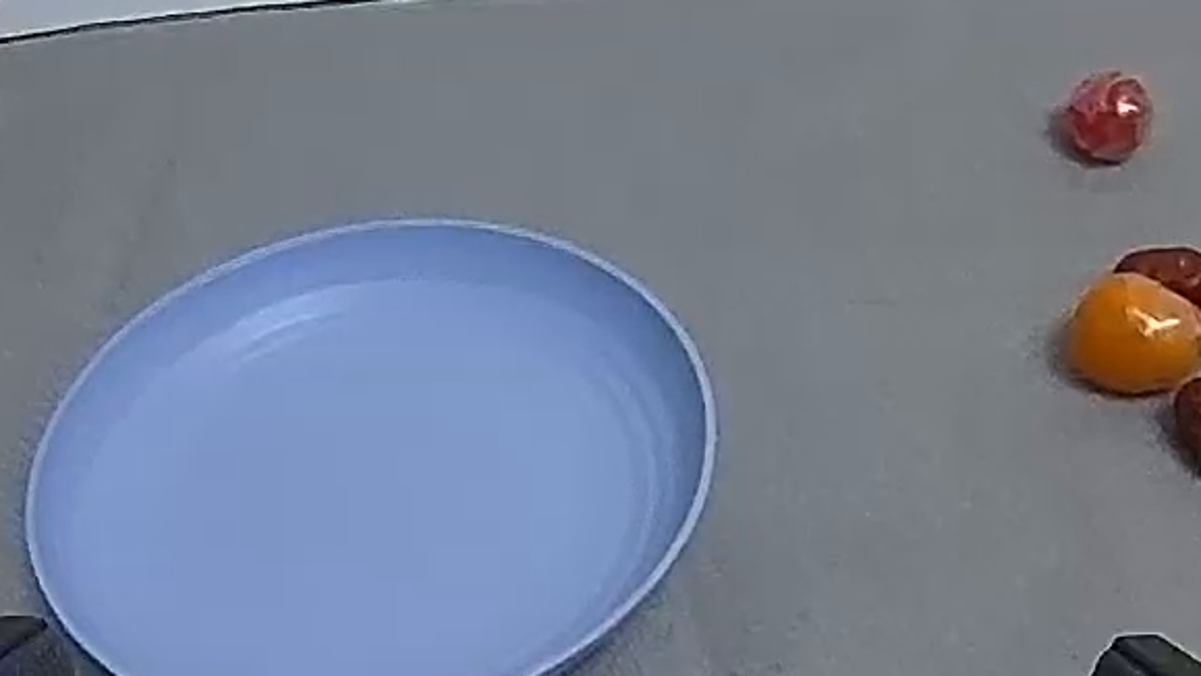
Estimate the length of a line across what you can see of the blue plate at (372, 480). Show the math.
True size ≈ 19.8 cm
Edges: (45, 589), (702, 370)
Apparent size = sqrt((702 - 45)^2 + (589 - 370)^2) = 693 px
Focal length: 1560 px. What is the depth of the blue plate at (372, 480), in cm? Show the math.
Depth = focal length * true size / apparent size = 1560 * 19.8 / 693 = 44.6 cm
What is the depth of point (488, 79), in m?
0.618
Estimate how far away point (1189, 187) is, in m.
0.523
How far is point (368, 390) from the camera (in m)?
0.478
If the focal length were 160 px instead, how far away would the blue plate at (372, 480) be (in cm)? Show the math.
Depth = focal length * true size / apparent size = 160 * 19.8 / 693 = 4.6 cm
